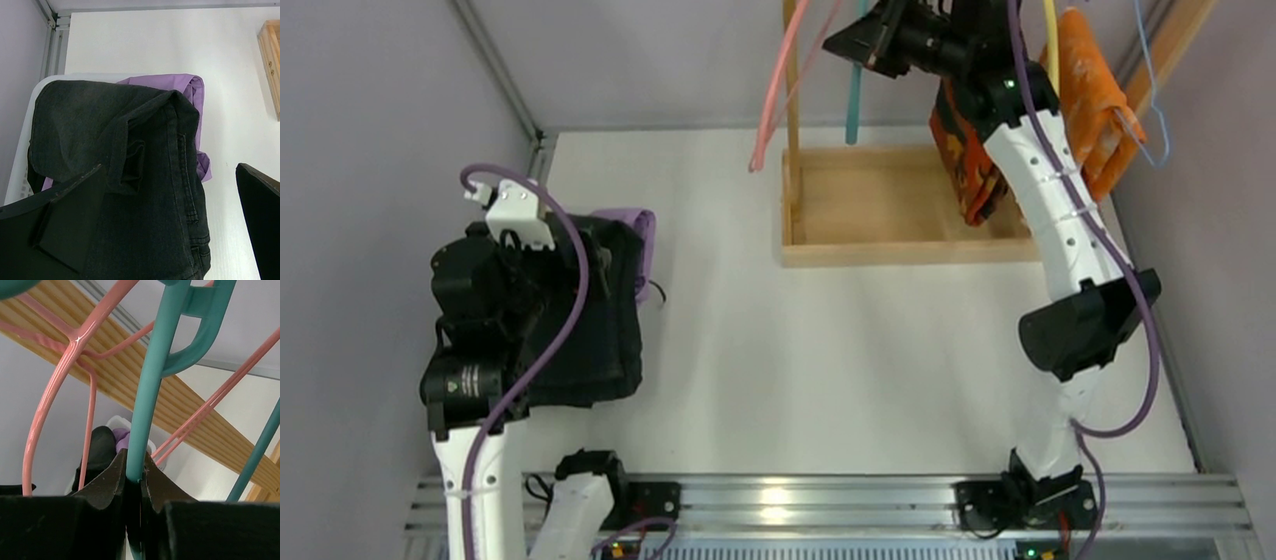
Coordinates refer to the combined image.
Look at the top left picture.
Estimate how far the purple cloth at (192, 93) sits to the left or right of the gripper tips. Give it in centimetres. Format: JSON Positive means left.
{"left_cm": -3.0}
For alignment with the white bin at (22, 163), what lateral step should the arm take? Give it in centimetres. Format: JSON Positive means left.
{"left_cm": 21.9}
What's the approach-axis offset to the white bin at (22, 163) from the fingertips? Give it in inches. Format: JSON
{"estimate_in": 4.2}
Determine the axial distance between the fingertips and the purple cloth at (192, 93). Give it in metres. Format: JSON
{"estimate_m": 0.174}
